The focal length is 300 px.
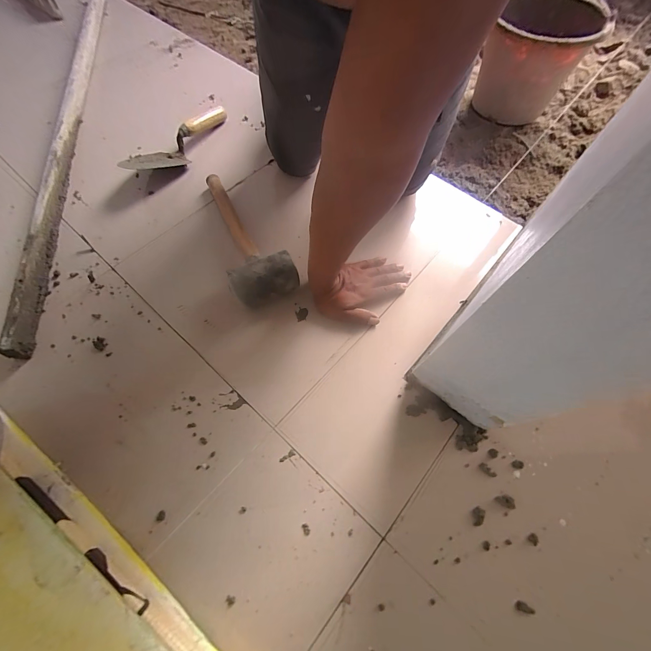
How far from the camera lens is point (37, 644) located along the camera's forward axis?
28.6cm

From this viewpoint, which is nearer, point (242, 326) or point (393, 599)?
point (393, 599)

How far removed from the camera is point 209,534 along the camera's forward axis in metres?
0.37

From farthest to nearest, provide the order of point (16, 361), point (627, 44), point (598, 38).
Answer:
point (627, 44) → point (598, 38) → point (16, 361)

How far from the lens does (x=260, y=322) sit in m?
0.50

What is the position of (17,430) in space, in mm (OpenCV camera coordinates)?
(-408, 139, 401)

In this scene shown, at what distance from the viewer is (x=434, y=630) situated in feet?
1.12

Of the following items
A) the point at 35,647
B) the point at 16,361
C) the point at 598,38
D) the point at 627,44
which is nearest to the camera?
the point at 35,647

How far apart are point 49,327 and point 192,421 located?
0.29 metres

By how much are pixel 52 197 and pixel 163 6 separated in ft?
2.99

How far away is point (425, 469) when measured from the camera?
1.343ft

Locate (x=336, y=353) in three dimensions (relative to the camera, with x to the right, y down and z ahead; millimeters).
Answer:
(18, 44, 479)

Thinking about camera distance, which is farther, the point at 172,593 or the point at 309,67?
the point at 309,67

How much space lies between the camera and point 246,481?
397mm

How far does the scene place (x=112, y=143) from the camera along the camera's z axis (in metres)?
0.69

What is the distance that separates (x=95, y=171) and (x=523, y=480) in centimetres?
95.8

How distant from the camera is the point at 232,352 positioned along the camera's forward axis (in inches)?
18.76

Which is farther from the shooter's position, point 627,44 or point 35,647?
point 627,44

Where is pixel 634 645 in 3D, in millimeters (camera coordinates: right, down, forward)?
(349, 361, 342)

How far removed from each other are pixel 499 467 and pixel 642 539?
7.17 inches

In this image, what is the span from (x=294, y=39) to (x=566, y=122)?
752 millimetres

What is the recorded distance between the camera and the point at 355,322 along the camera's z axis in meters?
0.49

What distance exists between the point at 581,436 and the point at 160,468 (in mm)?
583
